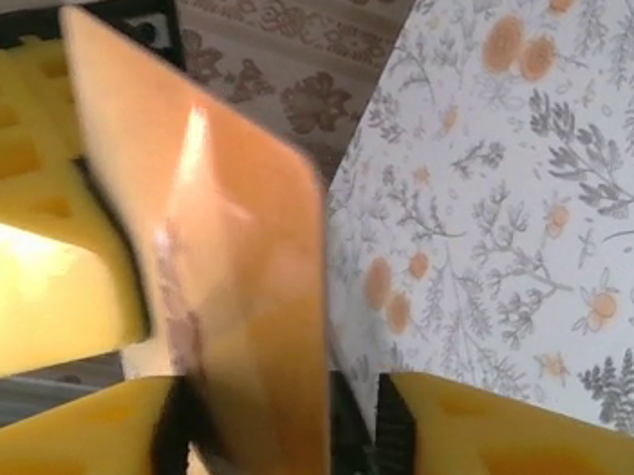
camera view, up or down, to get the fingers pointed at the card at pixel 217,282
Answer in a sentence.

It has to go up to point at the card at pixel 217,282.

how far is the card at pixel 217,282 off the gripper centerline, left or right? Tell me briefly.

About 0.3 inches to the left.

